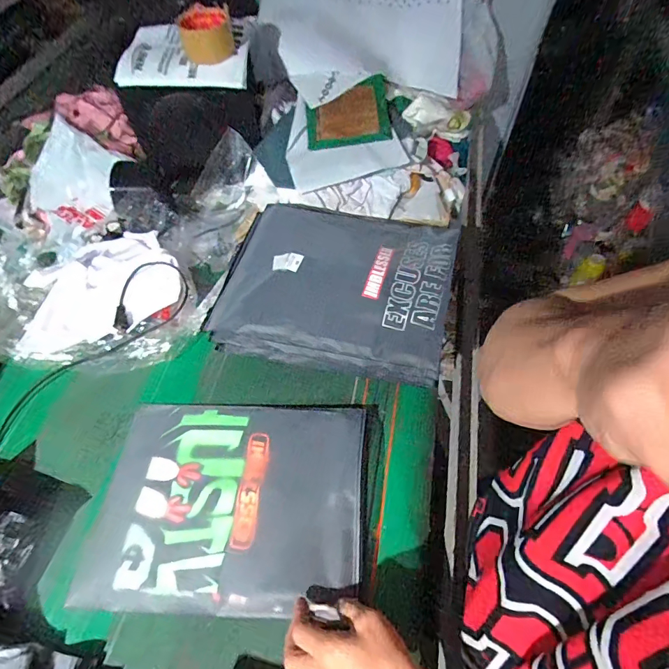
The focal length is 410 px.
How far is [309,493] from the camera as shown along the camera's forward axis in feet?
1.696

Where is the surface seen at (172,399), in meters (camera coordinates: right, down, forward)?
(-0.256, 0.102, 0.641)

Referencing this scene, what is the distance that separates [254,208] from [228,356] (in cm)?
31.0

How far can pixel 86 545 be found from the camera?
51.0 cm

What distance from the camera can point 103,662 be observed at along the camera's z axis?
44.3cm

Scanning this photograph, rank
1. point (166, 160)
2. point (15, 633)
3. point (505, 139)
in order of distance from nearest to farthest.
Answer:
point (15, 633)
point (166, 160)
point (505, 139)

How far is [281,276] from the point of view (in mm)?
603

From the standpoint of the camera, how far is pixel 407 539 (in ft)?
1.642

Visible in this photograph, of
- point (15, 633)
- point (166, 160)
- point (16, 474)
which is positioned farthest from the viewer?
point (166, 160)

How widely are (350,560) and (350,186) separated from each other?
607mm

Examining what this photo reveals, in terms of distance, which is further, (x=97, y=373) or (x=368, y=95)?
(x=368, y=95)

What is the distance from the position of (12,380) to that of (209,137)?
21.38 inches

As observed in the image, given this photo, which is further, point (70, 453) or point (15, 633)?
point (70, 453)

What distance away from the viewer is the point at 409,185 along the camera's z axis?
782 mm

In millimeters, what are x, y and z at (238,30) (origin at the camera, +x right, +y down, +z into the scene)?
(-177, -559, 745)

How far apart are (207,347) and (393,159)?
48.9cm

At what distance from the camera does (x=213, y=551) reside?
1.615ft

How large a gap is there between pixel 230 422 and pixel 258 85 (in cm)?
66.9

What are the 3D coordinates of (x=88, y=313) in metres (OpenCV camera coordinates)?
(-0.412, -0.034, 0.679)

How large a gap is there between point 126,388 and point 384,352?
0.404 m

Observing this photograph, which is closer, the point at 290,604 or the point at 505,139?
the point at 290,604

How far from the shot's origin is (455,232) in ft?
2.123

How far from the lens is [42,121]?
3.121 ft
